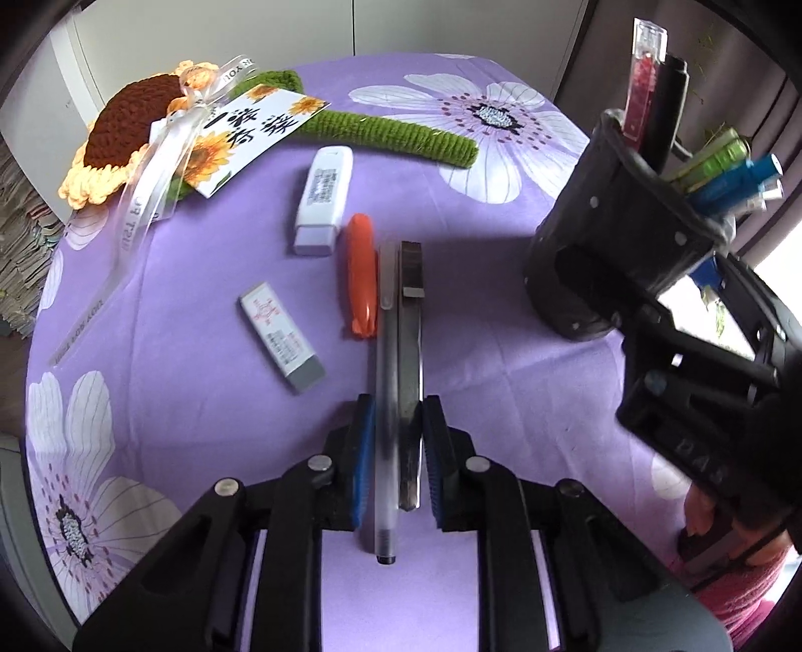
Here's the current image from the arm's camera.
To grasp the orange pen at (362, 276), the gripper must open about 15 mm.
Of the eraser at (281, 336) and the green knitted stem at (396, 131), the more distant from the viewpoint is the green knitted stem.
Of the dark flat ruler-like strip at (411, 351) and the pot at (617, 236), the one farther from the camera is the dark flat ruler-like strip.
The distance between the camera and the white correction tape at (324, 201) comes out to 151 mm.
